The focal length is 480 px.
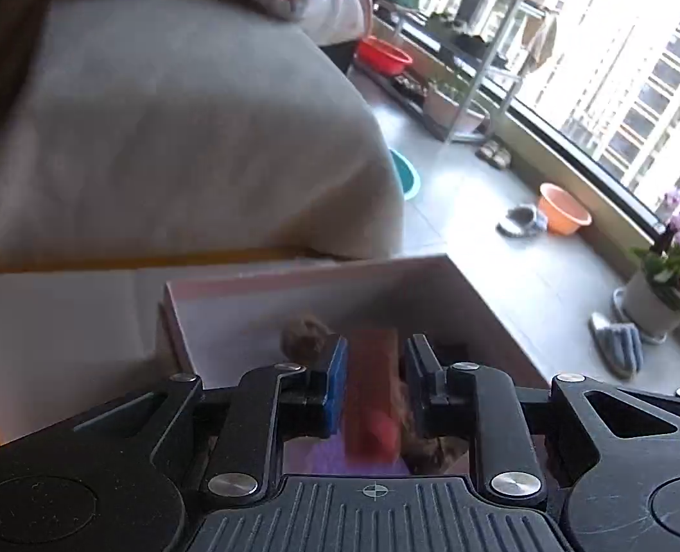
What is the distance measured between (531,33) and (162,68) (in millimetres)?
2084

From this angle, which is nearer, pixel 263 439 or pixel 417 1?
pixel 263 439

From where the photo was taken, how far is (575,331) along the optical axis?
139.7 cm

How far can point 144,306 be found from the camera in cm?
29.2

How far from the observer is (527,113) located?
213.0cm

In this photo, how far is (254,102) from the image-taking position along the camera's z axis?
0.279 metres

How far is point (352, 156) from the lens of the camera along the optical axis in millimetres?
330

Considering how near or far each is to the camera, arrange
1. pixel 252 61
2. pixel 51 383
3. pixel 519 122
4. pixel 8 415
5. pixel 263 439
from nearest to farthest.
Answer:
pixel 263 439, pixel 8 415, pixel 51 383, pixel 252 61, pixel 519 122

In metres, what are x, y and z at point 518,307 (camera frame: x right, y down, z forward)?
(0.539, 0.102, 1.392)

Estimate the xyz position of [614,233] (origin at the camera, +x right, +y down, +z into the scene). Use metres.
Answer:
(1.162, -0.161, 1.806)

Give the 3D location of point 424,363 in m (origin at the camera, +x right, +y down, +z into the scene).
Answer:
(0.020, 0.022, 0.116)

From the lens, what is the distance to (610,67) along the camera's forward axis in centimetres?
186.2

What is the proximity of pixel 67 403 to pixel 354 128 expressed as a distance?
25.3cm

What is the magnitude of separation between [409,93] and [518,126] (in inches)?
22.52

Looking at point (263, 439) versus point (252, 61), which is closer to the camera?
point (263, 439)

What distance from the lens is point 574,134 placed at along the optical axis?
208.8 cm

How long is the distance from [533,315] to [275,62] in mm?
1280

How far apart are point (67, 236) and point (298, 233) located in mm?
169

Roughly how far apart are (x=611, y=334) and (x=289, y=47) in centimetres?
138.4

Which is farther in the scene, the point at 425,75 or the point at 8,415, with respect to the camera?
the point at 425,75

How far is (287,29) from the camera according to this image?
1.235 feet

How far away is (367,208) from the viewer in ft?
1.175

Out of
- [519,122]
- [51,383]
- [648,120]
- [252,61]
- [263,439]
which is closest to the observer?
[263,439]
